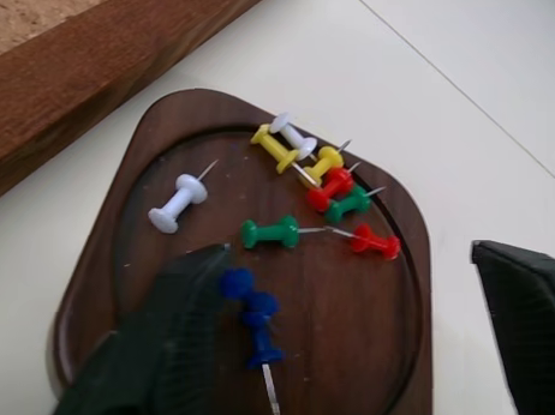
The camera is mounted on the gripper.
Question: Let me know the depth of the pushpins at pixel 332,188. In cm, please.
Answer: 15.2 centimetres, roughly.

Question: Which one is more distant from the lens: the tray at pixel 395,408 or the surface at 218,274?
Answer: The tray at pixel 395,408 is the farther one.

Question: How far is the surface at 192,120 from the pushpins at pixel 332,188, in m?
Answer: roughly 0.048 metres

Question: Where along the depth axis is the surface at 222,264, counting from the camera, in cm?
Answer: Roughly 10.1 centimetres from the viewpoint.

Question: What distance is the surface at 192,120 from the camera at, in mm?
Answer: That's 140 millimetres.

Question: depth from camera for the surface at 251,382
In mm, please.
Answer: 117 millimetres from the camera.

